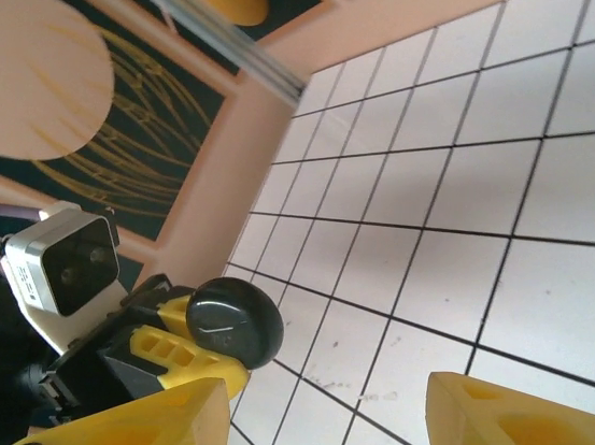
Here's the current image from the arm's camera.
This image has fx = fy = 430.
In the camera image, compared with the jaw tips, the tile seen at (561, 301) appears higher.
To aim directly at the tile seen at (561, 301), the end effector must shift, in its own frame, down.
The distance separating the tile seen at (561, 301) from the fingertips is 11.5 inches.
